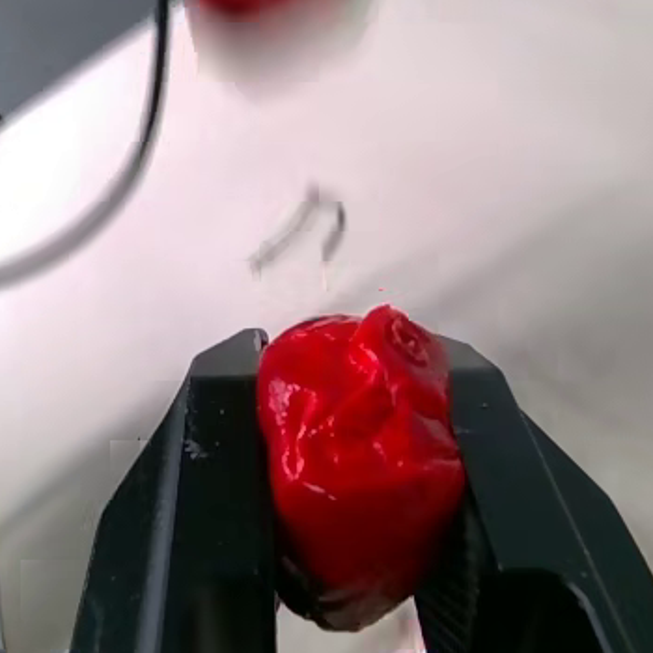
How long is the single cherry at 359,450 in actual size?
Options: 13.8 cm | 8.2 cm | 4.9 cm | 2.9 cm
2.9 cm

